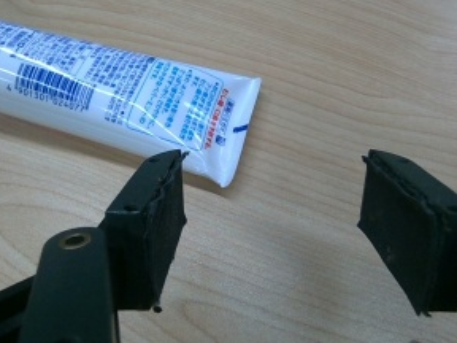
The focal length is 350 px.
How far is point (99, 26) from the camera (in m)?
0.204
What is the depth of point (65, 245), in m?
0.066
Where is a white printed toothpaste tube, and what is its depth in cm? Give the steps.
Pixel: (146, 104)
Endpoints: (65, 130), (85, 41)
Span in pixels = sqrt((85 - 65)**2 + (130 - 41)**2) = 91 px
True span ~ 4.0 cm
Depth = focal length * true span / span in pixels = 350 * 4.0 / 91 = 15.4 cm
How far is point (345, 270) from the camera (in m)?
0.130
